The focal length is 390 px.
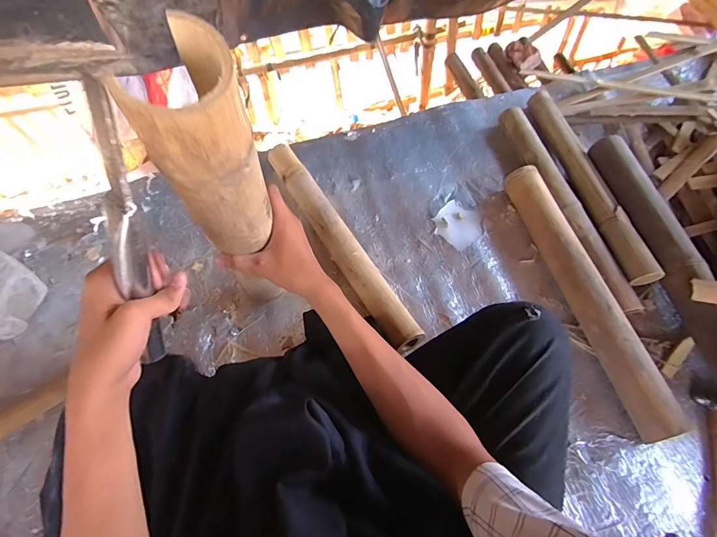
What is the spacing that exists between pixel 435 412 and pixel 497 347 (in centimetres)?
11.8

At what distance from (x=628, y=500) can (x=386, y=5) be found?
4.156 feet

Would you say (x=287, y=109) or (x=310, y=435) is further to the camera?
(x=287, y=109)

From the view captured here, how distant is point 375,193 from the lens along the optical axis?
0.848 m

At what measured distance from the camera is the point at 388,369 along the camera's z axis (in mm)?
472

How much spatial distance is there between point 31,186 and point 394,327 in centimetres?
179.0

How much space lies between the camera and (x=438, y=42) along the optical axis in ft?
4.733

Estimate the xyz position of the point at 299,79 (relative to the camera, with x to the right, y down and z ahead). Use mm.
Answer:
(-224, -717, 1463)

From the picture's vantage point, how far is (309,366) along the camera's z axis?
1.882ft

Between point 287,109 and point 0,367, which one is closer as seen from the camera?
point 0,367

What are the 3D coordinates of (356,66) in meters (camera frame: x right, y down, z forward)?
(-0.006, -0.771, 1.471)

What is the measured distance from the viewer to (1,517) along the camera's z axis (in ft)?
1.852

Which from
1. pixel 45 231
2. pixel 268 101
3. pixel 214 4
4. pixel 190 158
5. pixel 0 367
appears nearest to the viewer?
pixel 190 158

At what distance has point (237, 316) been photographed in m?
0.733

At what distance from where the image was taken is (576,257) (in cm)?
69.0

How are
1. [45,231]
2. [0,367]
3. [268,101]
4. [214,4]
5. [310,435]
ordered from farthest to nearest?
[268,101] → [214,4] → [45,231] → [0,367] → [310,435]

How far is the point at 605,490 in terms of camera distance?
0.569 metres

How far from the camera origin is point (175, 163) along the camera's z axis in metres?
0.305

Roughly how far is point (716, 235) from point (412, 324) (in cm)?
58.9

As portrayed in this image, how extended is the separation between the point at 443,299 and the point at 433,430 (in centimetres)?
32.8

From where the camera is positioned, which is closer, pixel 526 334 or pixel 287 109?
pixel 526 334

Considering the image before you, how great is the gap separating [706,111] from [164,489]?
1205 mm

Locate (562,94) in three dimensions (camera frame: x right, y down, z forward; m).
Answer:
(0.525, -0.446, 0.989)
